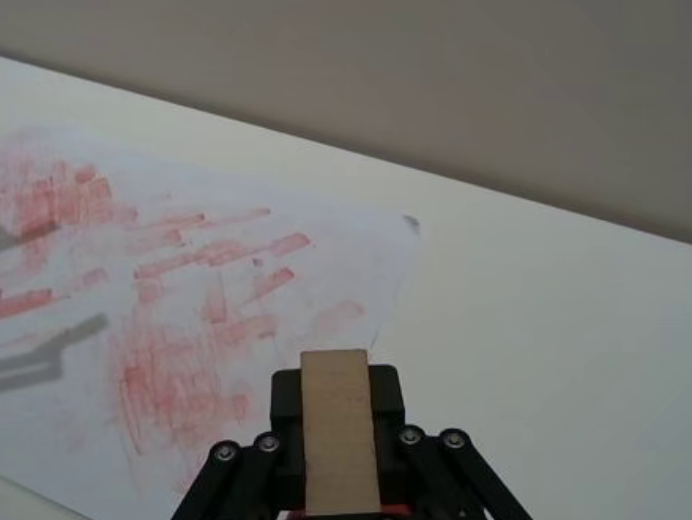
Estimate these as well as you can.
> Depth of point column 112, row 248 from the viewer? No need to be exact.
34 centimetres
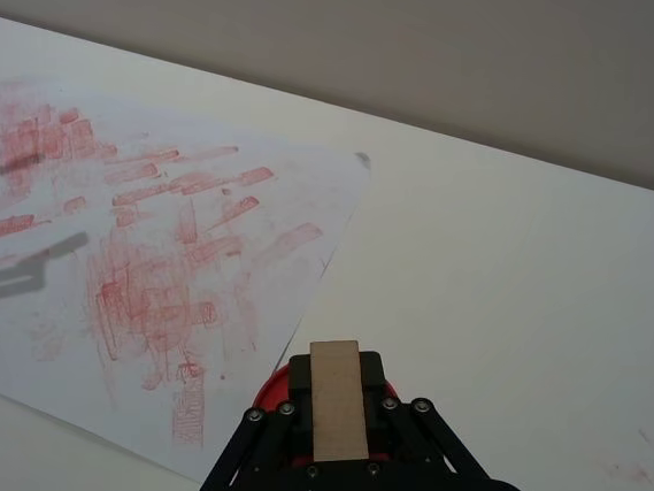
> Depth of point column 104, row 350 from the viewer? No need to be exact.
22 centimetres
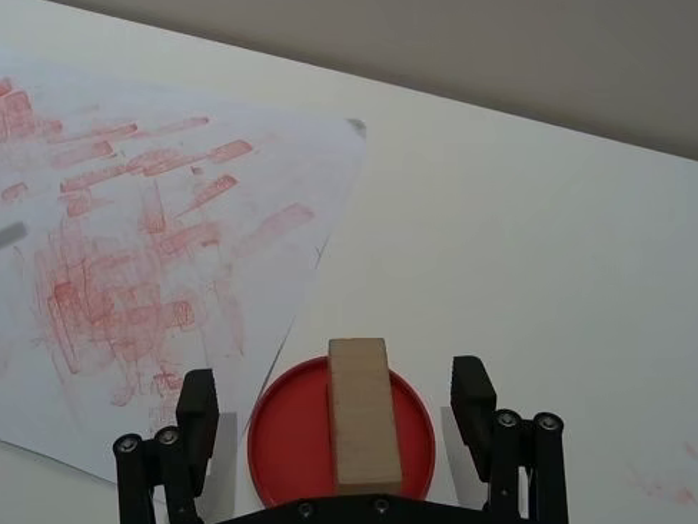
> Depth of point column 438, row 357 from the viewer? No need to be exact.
23 centimetres
